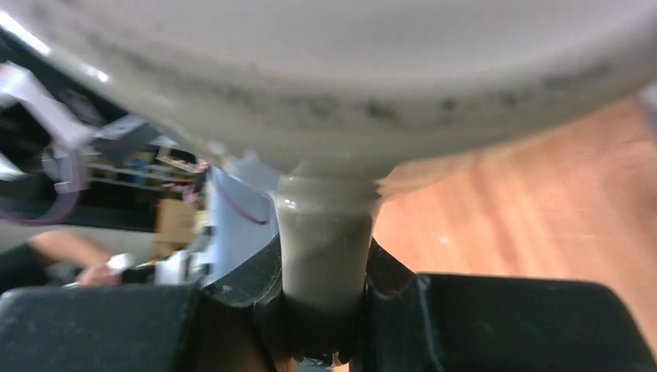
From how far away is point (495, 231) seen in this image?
10.94 inches

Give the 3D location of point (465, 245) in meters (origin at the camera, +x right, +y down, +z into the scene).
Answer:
(0.126, 0.055, 0.299)

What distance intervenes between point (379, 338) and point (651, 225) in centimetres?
23.3

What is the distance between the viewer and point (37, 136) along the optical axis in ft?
0.775

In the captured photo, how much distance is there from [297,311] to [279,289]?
0.041 ft

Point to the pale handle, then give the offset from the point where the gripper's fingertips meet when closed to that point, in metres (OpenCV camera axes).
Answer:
(325, 232), offset (0.006, -0.007, -0.074)

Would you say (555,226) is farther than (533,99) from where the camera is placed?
Yes

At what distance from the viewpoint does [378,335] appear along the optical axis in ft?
0.204

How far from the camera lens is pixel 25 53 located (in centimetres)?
21.3

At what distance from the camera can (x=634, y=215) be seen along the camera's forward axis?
0.677 ft

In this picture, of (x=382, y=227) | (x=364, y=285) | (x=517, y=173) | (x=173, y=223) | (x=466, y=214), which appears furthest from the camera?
(x=173, y=223)

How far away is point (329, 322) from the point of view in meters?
0.090

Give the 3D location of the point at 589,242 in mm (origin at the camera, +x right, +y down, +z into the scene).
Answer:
(179, 39, 222)

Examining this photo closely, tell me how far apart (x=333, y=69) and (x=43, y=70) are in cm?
25.6

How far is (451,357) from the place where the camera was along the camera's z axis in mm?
35

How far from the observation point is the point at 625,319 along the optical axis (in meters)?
0.032

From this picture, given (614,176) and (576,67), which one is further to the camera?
(614,176)
